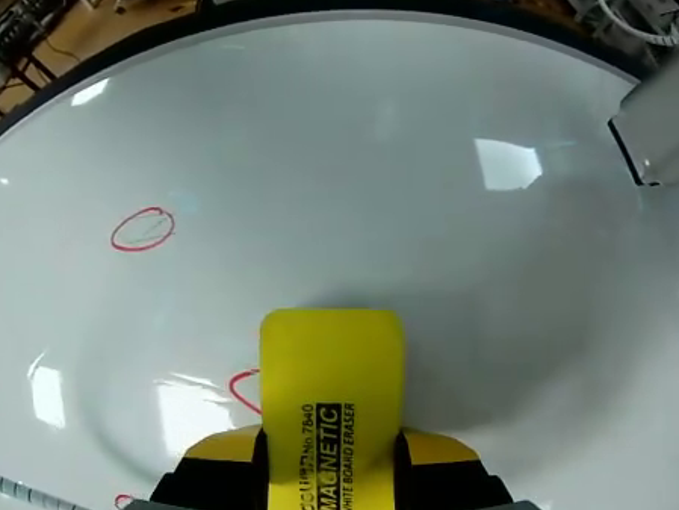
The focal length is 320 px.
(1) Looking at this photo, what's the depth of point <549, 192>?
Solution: 140 mm
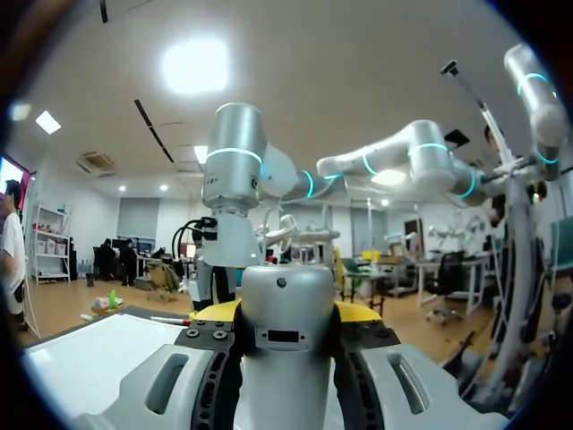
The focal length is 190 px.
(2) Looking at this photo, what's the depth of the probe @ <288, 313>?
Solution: 75 mm
